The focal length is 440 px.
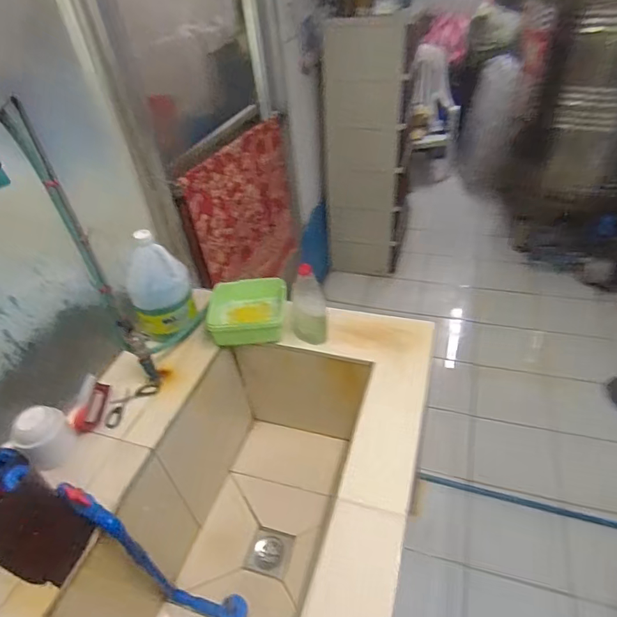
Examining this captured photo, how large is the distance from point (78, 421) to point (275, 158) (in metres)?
1.317

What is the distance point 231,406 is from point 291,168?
4.430 feet

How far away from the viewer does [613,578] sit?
1319mm

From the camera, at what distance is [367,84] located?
2052 millimetres

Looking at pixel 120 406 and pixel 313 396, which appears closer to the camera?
pixel 120 406

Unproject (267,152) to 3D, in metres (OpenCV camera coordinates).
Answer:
(-0.166, -0.631, 1.782)

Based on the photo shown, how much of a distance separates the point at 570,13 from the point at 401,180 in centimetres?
116.9

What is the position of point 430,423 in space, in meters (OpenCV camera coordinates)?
(0.482, 0.457, 1.749)

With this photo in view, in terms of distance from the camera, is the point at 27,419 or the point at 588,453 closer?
the point at 27,419

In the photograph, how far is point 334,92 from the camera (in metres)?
2.068

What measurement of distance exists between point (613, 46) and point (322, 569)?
2.703 m

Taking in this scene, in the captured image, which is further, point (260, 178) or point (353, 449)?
point (260, 178)

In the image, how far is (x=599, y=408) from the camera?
2.037 meters

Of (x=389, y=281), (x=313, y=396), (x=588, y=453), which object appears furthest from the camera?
(x=389, y=281)

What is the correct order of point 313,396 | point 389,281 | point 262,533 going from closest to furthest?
point 262,533, point 313,396, point 389,281

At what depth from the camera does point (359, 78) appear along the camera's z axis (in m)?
2.031

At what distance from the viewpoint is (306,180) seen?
7.572 feet

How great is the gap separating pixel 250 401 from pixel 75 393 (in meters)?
0.529

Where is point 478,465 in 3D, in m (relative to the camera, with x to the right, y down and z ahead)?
(0.693, 0.641, 1.803)

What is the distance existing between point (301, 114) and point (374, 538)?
1.847 meters

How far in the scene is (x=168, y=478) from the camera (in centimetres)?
99.0

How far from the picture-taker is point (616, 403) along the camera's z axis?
1.967 m

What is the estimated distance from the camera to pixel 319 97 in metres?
2.149
